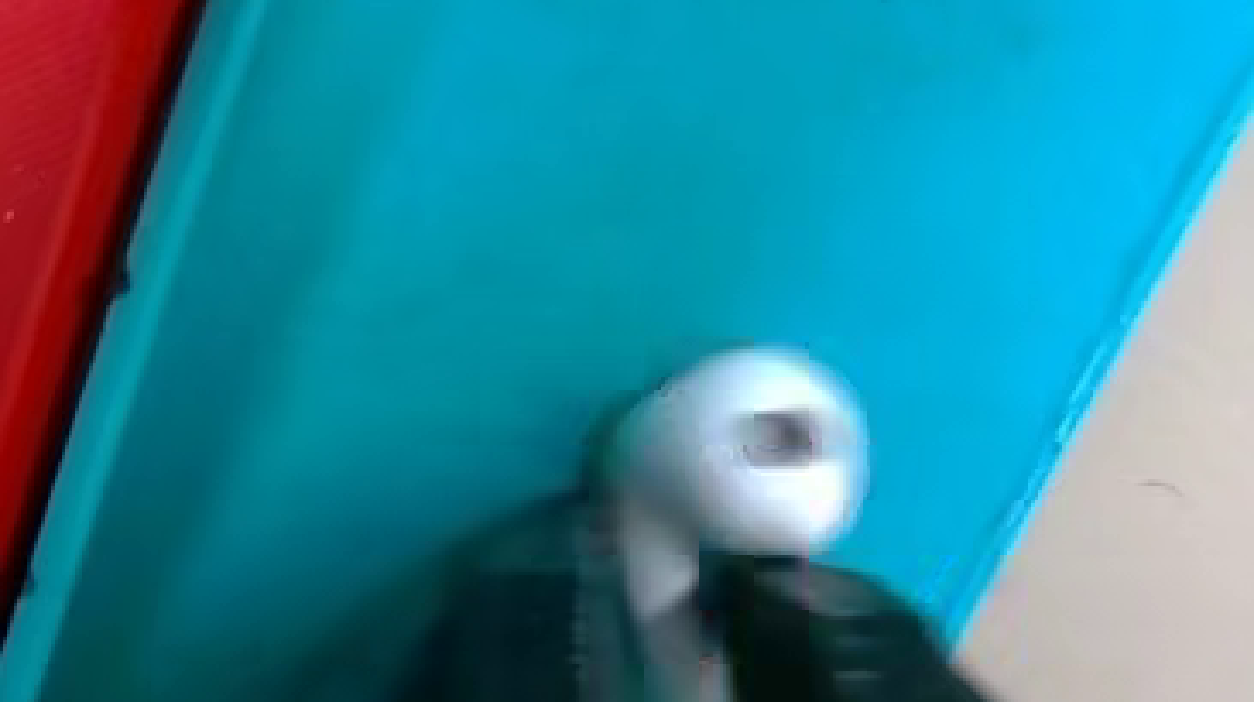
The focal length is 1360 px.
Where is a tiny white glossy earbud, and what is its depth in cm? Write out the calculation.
Location: (745, 457)
Opposite edges: (635, 622), (810, 364)
Size in the image = √((810 − 635)² + (622 − 364)²) = 312 px
True size ≈ 2.3 cm
Distance = focal length × true size / size in the image = 1360 × 2.3 / 312 = 10.0 cm
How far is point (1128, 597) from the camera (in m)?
0.12
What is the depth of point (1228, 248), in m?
0.11
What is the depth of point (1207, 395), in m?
0.12
